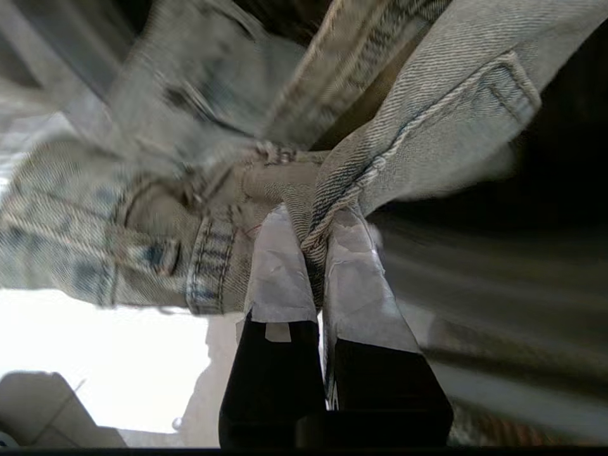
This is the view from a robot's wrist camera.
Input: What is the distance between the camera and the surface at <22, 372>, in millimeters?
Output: 614
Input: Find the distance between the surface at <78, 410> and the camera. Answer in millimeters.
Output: 621
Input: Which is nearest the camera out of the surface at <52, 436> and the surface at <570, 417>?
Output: surface at <570, 417>
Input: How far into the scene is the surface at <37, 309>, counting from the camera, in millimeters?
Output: 637
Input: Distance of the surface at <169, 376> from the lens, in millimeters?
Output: 666
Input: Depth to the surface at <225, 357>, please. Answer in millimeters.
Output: 692
